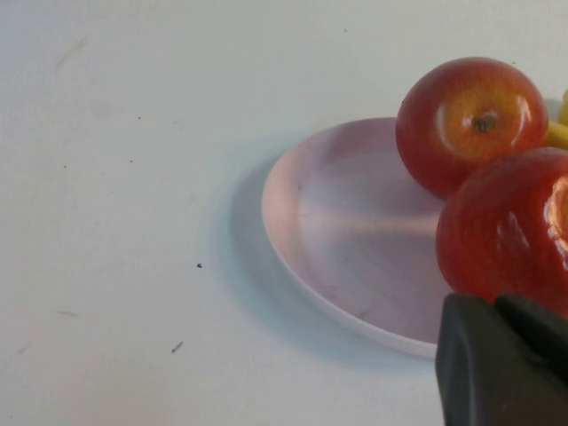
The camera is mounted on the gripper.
What's the distance to point (372, 101) from the camera position? -> Approximately 16.3 inches.
What's the depth of point (92, 286) in this frame? -> Approximately 10.7 inches.
What distance is point (43, 228) from the camera at? -> Approximately 11.9 inches.
Measure the straight-line distance from point (92, 286) to point (367, 366). -> Approximately 5.5 inches.
So how far away from us is point (493, 197) in this picture? -> Approximately 8.9 inches.
Distance of point (372, 101) relative to point (551, 145)? -> Approximately 5.3 inches.
Measure how far point (350, 361) and point (493, 197) are from each other. -> Approximately 3.7 inches.
